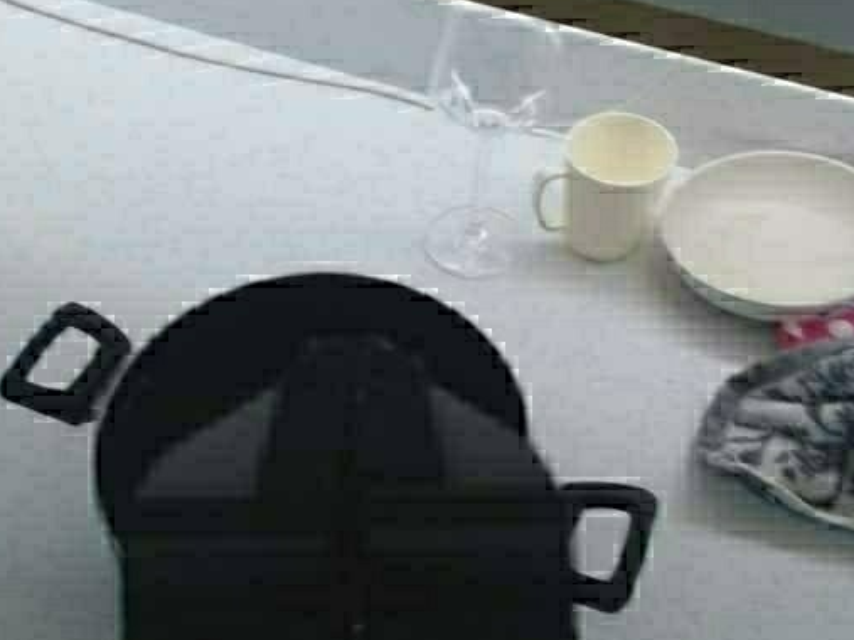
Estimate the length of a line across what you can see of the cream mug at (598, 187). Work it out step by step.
Physical size ≈ 9.9 cm
Opposite edges: (571, 247), (631, 115)
Size in the image = √((631 − 571)² + (247 − 115)²) = 145 px
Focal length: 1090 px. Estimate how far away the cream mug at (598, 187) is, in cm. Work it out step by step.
Distance = focal length × physical size ÷ size in the image = 1090 × 9.9 ÷ 145 = 74.4 cm
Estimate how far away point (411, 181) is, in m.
0.828
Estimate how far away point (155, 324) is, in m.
0.738
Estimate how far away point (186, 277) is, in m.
0.766
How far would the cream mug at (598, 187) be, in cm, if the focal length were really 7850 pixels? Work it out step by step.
Distance = focal length × physical size ÷ size in the image = 7850 × 9.9 ÷ 145 = 536.0 cm
